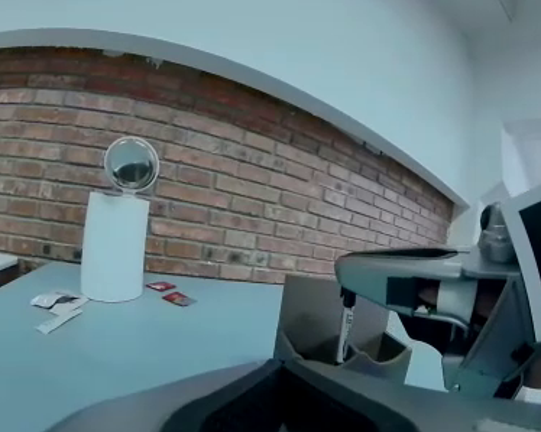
How much farther away does the spot at pixel [379, 100] sit than the pen holder at pixel [307, 314], in cm? Answer: The difference in camera distance, the spot at pixel [379, 100] minus the pen holder at pixel [307, 314], is 57.7 cm.
Distance between the spot at pixel [384, 372] and the pen holder at pixel [307, 314] please
(Unit: cm) Answer: The segment joining the spot at pixel [384, 372] and the pen holder at pixel [307, 314] has a length of 10.9 cm.
I'm trying to figure out if the spot at pixel [384, 372] or the spot at pixel [120, 185] is closer to the camera. Which? Answer: Of the spot at pixel [120, 185] and the spot at pixel [384, 372], the one nearer the lens is the spot at pixel [384, 372].
I wonder if the spot at pixel [431, 211] is further away from the camera than the spot at pixel [99, 146]. (Y/N) Answer: Y.
Can you tell how far the spot at pixel [229, 130] is from the camera, in cm? Answer: The spot at pixel [229, 130] sits 70.2 cm from the camera.
Guess how far the spot at pixel [437, 289] is from the lens. (Unit: cm) Answer: The spot at pixel [437, 289] lies at roughly 9.6 cm from the camera.
Q: distance between the spot at pixel [437, 289] and the spot at pixel [229, 130], in cm? Answer: distance from the spot at pixel [437, 289] to the spot at pixel [229, 130] is roughly 71.9 cm
